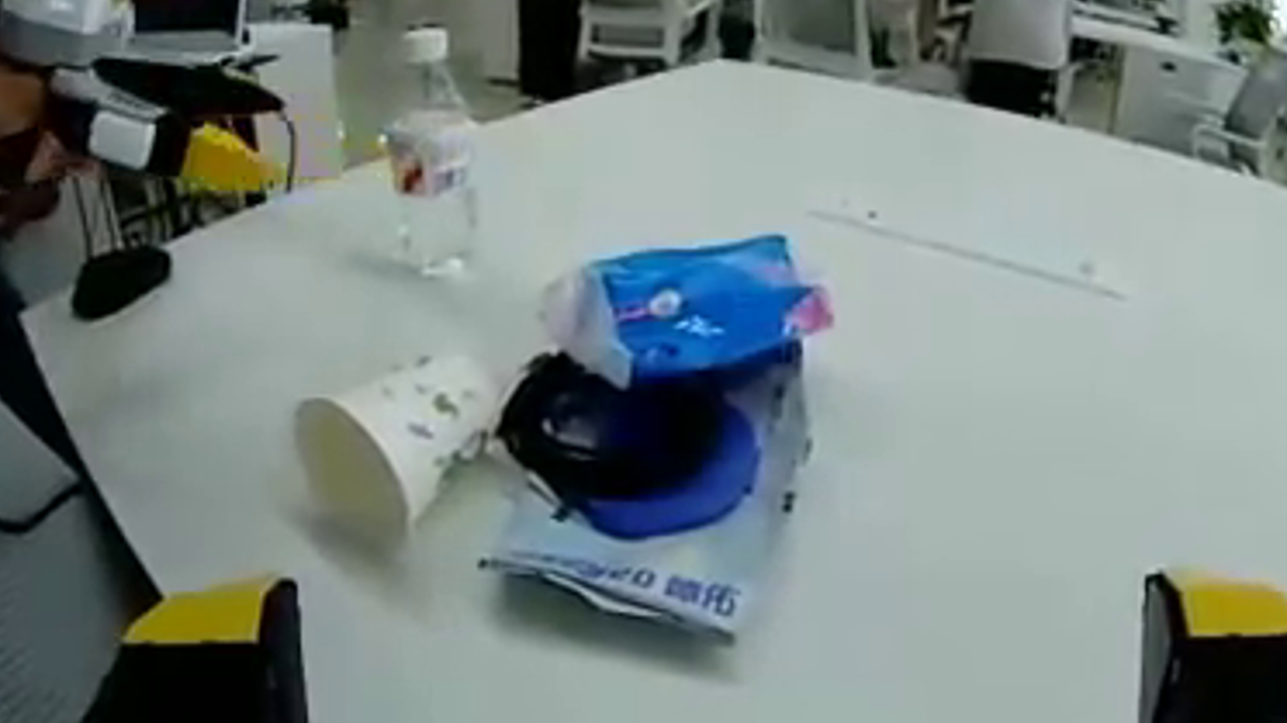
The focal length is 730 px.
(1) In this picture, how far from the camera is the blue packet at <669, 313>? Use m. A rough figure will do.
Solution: 0.36m
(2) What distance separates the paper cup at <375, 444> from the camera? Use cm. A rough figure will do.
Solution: 27cm
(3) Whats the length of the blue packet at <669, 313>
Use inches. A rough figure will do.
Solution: 6in
